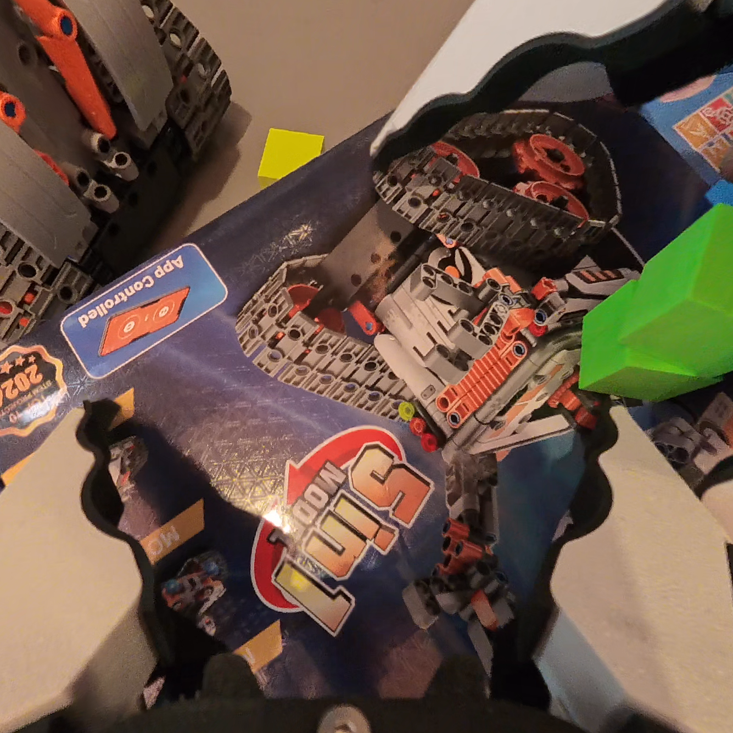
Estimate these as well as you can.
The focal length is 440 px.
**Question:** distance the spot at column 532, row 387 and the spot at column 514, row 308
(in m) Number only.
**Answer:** 0.027

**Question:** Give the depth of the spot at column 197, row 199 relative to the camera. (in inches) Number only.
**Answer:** 9.1

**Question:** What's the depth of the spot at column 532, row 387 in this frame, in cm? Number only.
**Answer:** 14.3

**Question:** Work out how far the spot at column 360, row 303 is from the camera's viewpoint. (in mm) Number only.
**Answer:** 150

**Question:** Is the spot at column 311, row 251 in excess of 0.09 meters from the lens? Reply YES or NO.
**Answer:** YES.

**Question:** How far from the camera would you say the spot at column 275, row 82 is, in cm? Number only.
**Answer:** 25.6

